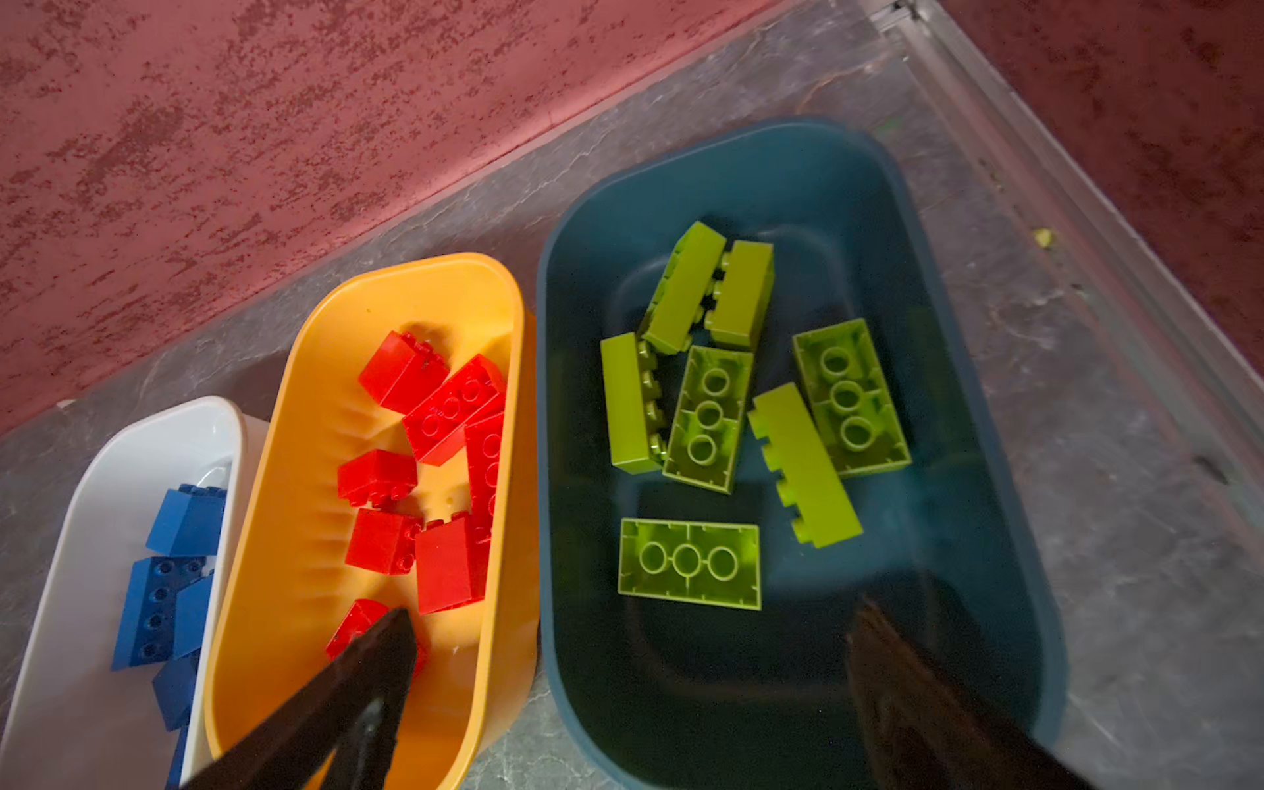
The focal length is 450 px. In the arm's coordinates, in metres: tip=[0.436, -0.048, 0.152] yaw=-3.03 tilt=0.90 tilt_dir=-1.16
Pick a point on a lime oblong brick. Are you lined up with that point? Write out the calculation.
Lime oblong brick: at (704, 442)
Going straight down, the gripper lands at: (710, 603)
Offset right in the picture ≈ 0.002 m
Offset up in the picture ≈ 0.067 m
Picture right, in the arm's axes = (cos(yaw), sin(yaw)) = (cos(-3.03), sin(-3.03)) = (-0.994, -0.111)
Picture up, in the arm's axes = (-sin(yaw), cos(yaw)) = (0.111, -0.994)
Move = offset right × picture right + offset up × picture up = 0.002 × (-0.994, -0.111) + 0.067 × (0.111, -0.994) = (0.005, -0.067) m
Goal = tip + move = (0.436, -0.048) + (0.005, -0.067) = (0.441, -0.115) m
Length of the move = √(0.005² + (-0.067)²) = 0.067 m
Lined up (within 0.02 m)? 0.067 ≥ 0.02, so no
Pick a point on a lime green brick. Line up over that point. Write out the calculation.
Lime green brick: at (682, 561)
Going straight down, the gripper lands at: (710, 603)
Offset right in the picture ≈ -0.012 m
Offset up in the picture ≈ 0.016 m
Picture right, in the arm's axes = (cos(yaw), sin(yaw)) = (cos(-3.03), sin(-3.03)) = (-0.994, -0.111)
Picture up, in the arm's axes = (-sin(yaw), cos(yaw)) = (0.111, -0.994)
Move = offset right × picture right + offset up × picture up = -0.012 × (-0.994, -0.111) + 0.016 × (0.111, -0.994) = (0.014, -0.015) m
Goal = tip + move = (0.436, -0.048) + (0.014, -0.015) = (0.450, -0.063) m
Length of the move = √(0.014² + (-0.015)²) = 0.021 m
Lined up already (within 0.02 m)? 0.021 ≥ 0.02, so no
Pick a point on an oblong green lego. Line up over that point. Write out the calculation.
Oblong green lego: at (634, 418)
Going straight down, the gripper lands at: (710, 603)
Offset right in the picture ≈ -0.029 m
Offset up in the picture ≈ 0.078 m
Picture right, in the arm's axes = (cos(yaw), sin(yaw)) = (cos(-3.03), sin(-3.03)) = (-0.994, -0.111)
Picture up, in the arm's axes = (-sin(yaw), cos(yaw)) = (0.111, -0.994)
Move = offset right × picture right + offset up × picture up = -0.029 × (-0.994, -0.111) + 0.078 × (0.111, -0.994) = (0.037, -0.074) m
Goal = tip + move = (0.436, -0.048) + (0.037, -0.074) = (0.473, -0.122) m
Length of the move = √(0.037² + (-0.074)²) = 0.083 m
Lined up already (within 0.02 m)? 0.083 ≥ 0.02, so no
